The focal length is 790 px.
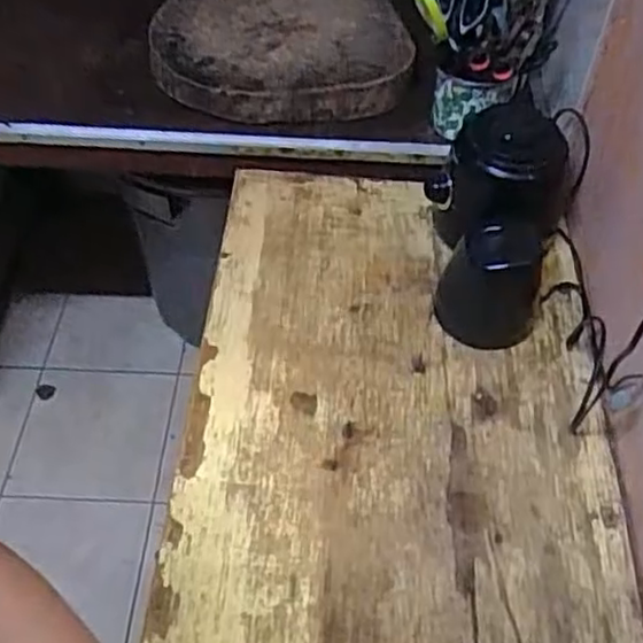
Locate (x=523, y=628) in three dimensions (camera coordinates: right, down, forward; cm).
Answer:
(17.9, 27.2, 71.4)

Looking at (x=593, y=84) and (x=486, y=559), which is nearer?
(x=486, y=559)

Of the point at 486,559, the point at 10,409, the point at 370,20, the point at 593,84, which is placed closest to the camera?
the point at 486,559

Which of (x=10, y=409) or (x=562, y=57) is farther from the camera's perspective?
(x=10, y=409)

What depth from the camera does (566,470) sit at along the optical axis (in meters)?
0.81

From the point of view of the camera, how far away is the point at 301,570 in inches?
29.19

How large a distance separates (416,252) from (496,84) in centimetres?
23.5

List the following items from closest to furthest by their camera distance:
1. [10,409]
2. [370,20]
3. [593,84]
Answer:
[593,84], [370,20], [10,409]

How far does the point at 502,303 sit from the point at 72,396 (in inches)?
45.75

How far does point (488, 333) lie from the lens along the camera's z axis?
2.985ft

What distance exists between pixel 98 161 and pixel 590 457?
77.7 centimetres

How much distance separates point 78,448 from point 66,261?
0.56 m

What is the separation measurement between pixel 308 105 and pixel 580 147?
14.51 inches

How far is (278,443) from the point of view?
817 mm

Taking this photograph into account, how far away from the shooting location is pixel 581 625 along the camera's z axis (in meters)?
0.72

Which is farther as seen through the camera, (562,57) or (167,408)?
(167,408)

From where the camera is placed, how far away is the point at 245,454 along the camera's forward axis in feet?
2.67

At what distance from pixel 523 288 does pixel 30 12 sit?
1020 mm

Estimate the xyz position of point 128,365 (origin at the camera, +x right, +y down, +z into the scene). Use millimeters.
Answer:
(-435, 98, 1796)

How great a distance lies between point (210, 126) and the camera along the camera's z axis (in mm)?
1099

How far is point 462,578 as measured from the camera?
2.430 ft

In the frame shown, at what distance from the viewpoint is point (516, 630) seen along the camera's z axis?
71.3cm

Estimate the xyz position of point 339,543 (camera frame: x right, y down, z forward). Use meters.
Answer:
(0.017, 0.209, 0.757)
